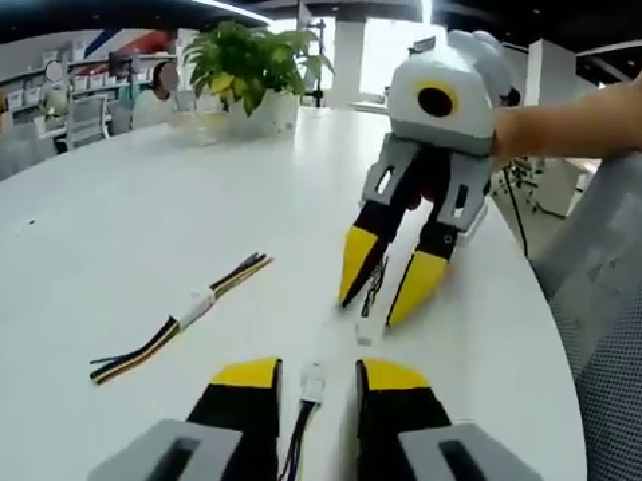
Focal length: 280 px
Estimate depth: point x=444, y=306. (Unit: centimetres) 18.9
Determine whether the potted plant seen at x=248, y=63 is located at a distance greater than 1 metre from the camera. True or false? false
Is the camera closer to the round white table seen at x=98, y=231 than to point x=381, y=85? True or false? true
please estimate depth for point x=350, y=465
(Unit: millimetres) 94
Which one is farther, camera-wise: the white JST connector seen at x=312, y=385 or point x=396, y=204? point x=396, y=204
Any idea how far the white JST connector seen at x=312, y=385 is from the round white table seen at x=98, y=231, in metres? 0.278
